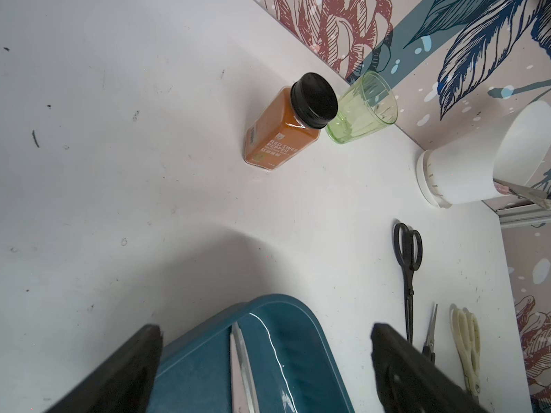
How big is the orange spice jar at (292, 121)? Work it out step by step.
True size ≈ 10.6 cm
Opposite edges: (257, 165), (326, 80)
Size in pixels = √((326 - 257)² + (165 - 80)²) = 109 px
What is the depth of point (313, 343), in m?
0.194
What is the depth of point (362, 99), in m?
0.294
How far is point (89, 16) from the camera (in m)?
0.220
